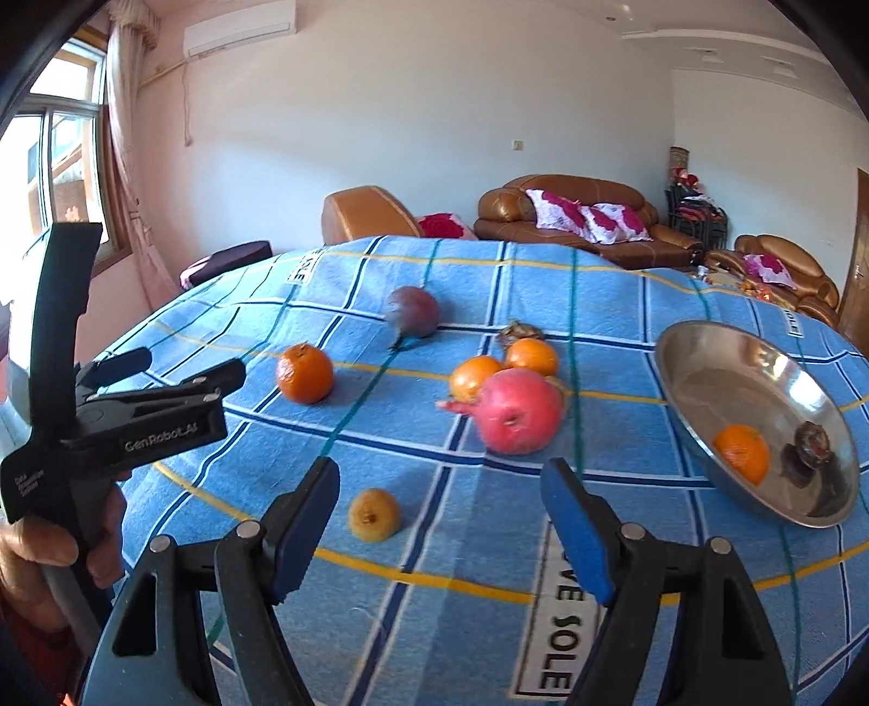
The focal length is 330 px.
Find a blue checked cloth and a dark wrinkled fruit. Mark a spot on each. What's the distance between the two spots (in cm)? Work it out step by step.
Blue checked cloth: at (468, 609), depth ≈ 12.0 cm
Dark wrinkled fruit: at (411, 310), depth ≈ 29.0 cm
Difference across the image ≈ 16.3 cm
Depth difference = 29.0 − 12.0 = 17.0 cm
Straight-line distance = √(difference across the image² + depth difference²) = √(16.3² + 17.0²) = 23.6 cm
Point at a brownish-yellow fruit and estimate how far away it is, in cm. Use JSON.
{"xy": [375, 513], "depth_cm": 14.7}
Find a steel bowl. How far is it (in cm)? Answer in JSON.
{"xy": [722, 376], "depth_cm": 23.5}
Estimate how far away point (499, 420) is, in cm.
17.5
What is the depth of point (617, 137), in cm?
244.0
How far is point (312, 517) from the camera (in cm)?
8.5
